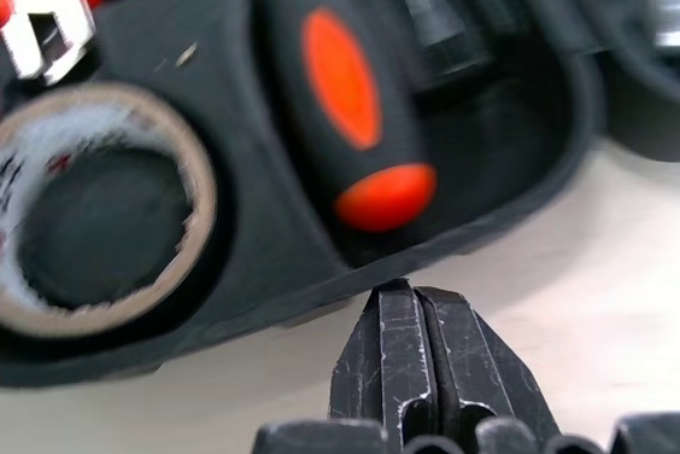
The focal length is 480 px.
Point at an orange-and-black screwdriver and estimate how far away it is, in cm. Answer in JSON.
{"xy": [350, 108], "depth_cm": 11.0}
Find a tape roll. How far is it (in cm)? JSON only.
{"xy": [76, 122], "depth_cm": 11.0}
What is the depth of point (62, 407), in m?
0.118
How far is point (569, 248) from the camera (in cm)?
12.9
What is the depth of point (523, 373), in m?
0.072
